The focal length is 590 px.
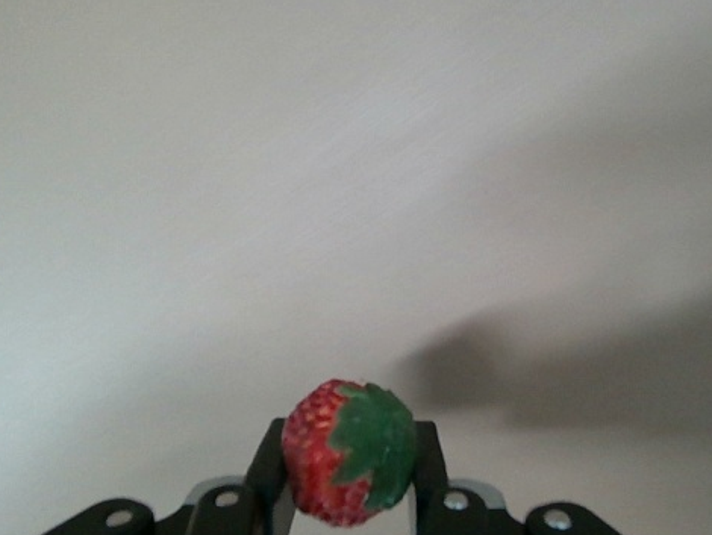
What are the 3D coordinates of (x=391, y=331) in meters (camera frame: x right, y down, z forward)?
(0.012, 0.021, 0.194)

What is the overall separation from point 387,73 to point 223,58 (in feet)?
0.19

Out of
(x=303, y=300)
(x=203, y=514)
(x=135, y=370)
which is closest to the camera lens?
(x=203, y=514)

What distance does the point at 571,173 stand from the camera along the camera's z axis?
160 millimetres

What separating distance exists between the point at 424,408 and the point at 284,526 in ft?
0.23

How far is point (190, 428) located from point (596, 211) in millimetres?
174

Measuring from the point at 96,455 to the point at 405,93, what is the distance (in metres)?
0.20

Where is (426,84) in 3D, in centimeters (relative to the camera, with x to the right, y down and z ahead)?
(2.1, -5.4, 17.0)

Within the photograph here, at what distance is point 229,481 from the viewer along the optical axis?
0.13m

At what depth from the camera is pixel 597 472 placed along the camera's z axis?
17.7 cm

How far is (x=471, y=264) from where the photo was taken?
0.18 metres

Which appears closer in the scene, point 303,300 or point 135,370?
point 303,300

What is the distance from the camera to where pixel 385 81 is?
17.5 centimetres

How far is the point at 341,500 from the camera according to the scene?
0.12 metres

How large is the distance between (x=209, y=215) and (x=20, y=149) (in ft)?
0.30

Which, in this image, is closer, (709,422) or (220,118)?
(709,422)

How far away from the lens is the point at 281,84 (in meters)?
0.19

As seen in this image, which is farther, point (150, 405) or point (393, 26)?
point (150, 405)

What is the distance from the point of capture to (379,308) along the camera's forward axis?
0.637ft

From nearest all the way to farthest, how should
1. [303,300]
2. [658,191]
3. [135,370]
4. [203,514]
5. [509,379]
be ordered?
1. [203,514]
2. [658,191]
3. [509,379]
4. [303,300]
5. [135,370]

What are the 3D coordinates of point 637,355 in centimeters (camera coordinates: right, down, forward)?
(8.1, 2.5, 16.5)

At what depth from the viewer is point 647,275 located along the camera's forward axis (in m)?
0.16

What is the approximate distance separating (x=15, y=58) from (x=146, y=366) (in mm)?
129
